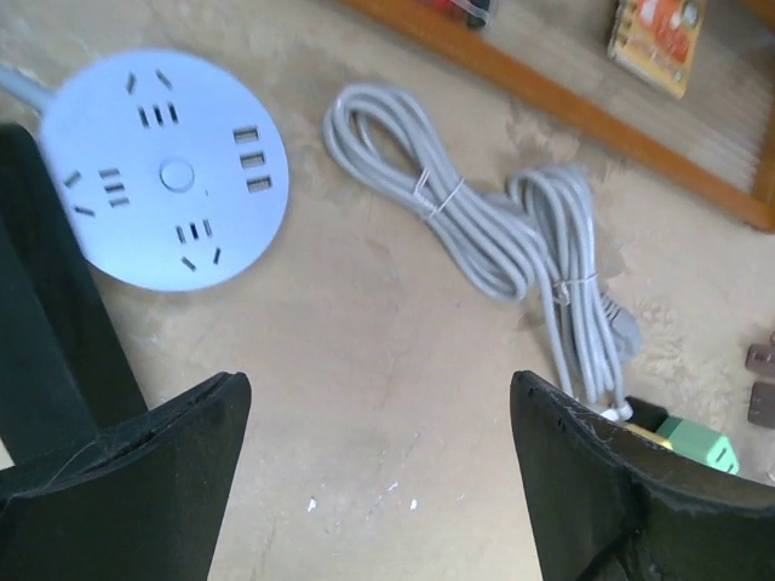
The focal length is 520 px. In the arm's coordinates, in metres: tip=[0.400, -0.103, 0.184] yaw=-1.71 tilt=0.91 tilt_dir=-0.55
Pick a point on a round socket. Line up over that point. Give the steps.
Round socket: at (162, 182)
Spot straight below the gripper: (259, 334)
Gap right in the picture ~ -0.051 m
Gap up in the picture ~ 0.075 m
Picture right, in the arm's axes = (cos(yaw), sin(yaw)) = (cos(-1.71), sin(-1.71)) = (-0.139, -0.990)
Picture up, in the arm's axes = (-sin(yaw), cos(yaw)) = (0.990, -0.139)
Move = gap right * picture right + gap up * picture up = -0.051 * (-0.139, -0.990) + 0.075 * (0.990, -0.139) = (0.081, 0.040) m
New position = tip + move = (0.400, -0.103) + (0.081, 0.040) = (0.481, -0.063) m
Length of the move = sqrt(0.081**2 + 0.040**2) = 0.090 m
Lined up already (within 0.02 m)? 0.090 >= 0.02, so no
